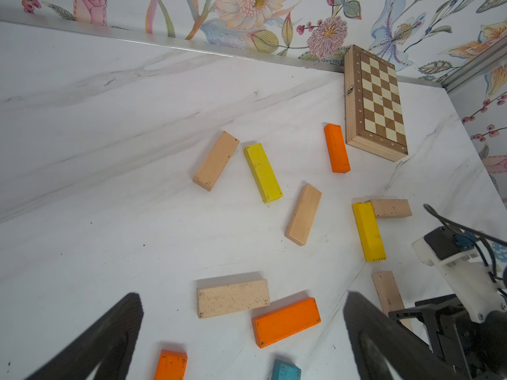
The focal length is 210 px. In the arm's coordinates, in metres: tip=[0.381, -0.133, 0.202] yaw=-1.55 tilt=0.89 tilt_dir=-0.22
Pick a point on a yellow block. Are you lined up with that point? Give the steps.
Yellow block: pixel (256, 157)
Going straight down, the gripper lands at: (202, 289)
Gap right in the picture ≈ 0.072 m
Gap up in the picture ≈ 0.174 m
Picture right, in the arm's axes = (cos(yaw), sin(yaw)) = (cos(-1.55), sin(-1.55)) = (0.021, -1.000)
Picture up, in the arm's axes = (-sin(yaw), cos(yaw)) = (1.000, 0.021)
Move = gap right * picture right + gap up * picture up = 0.072 * (0.021, -1.000) + 0.174 * (1.000, 0.021) = (0.176, -0.068) m
Target = tip + move = (0.381, -0.133) + (0.176, -0.068) = (0.557, -0.201) m
Distance to move = sqrt(0.176^2 + (-0.068)^2) = 0.189 m
Lined up (within 0.02 m)? 0.189 >= 0.02, so no
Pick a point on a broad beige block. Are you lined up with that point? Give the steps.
Broad beige block: pixel (222, 300)
Going straight down, the gripper lands at: (202, 289)
Gap right in the picture ≈ 0.026 m
Gap up in the picture ≈ -0.012 m
Picture right, in the arm's axes = (cos(yaw), sin(yaw)) = (cos(-1.55), sin(-1.55)) = (0.021, -1.000)
Picture up, in the arm's axes = (-sin(yaw), cos(yaw)) = (1.000, 0.021)
Move = gap right * picture right + gap up * picture up = 0.026 * (0.021, -1.000) + (-0.012) * (1.000, 0.021) = (-0.011, -0.026) m
Target = tip + move = (0.381, -0.133) + (-0.011, -0.026) = (0.370, -0.159) m
Distance to move = sqrt((-0.011)^2 + (-0.026)^2) = 0.028 m
Lined up (within 0.02 m)? 0.028 >= 0.02, so no
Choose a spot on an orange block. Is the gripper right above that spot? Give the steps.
Orange block: pixel (286, 321)
Going straight down, the gripper lands at: (202, 289)
Gap right in the picture ≈ 0.106 m
Gap up in the picture ≈ -0.036 m
Picture right, in the arm's axes = (cos(yaw), sin(yaw)) = (cos(-1.55), sin(-1.55)) = (0.021, -1.000)
Picture up, in the arm's axes = (-sin(yaw), cos(yaw)) = (1.000, 0.021)
Move = gap right * picture right + gap up * picture up = 0.106 * (0.021, -1.000) + (-0.036) * (1.000, 0.021) = (-0.034, -0.107) m
Target = tip + move = (0.381, -0.133) + (-0.034, -0.107) = (0.347, -0.240) m
Distance to move = sqrt((-0.034)^2 + (-0.107)^2) = 0.112 m
Lined up (within 0.02 m)? 0.112 >= 0.02, so no
